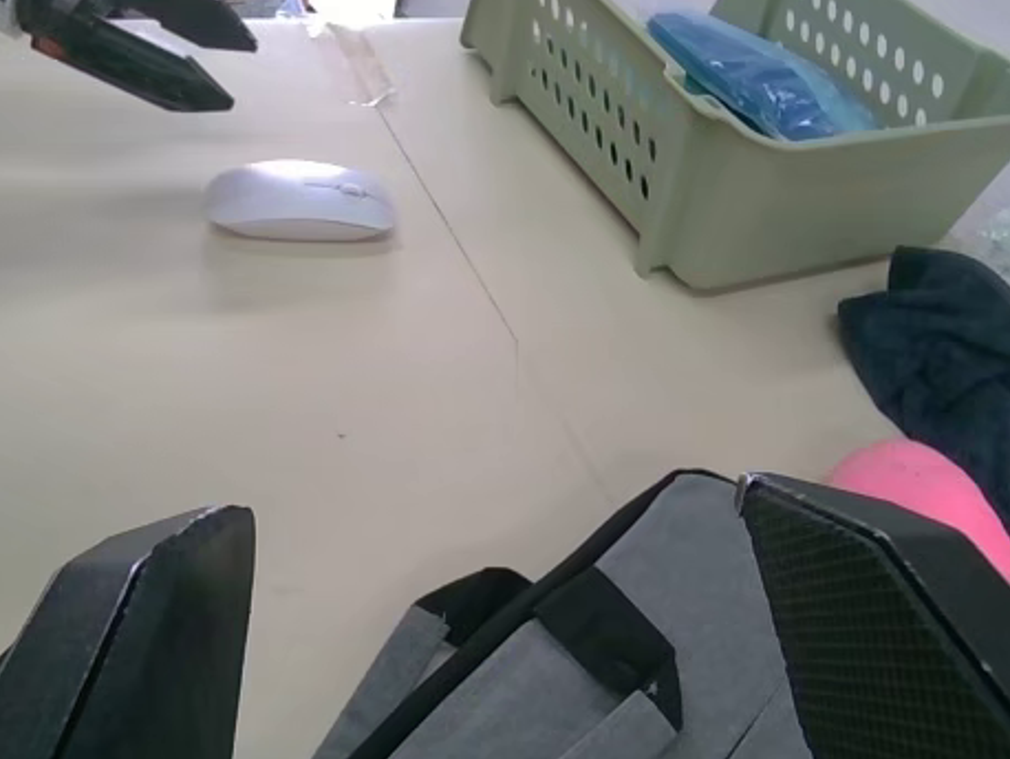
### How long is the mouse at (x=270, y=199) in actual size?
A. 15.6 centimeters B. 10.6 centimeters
B.

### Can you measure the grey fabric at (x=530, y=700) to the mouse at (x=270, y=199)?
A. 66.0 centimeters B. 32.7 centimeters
B.

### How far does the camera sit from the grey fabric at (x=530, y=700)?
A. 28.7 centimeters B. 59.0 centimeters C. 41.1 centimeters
A.

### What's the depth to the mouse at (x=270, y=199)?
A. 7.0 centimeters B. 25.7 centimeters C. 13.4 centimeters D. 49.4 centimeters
D.

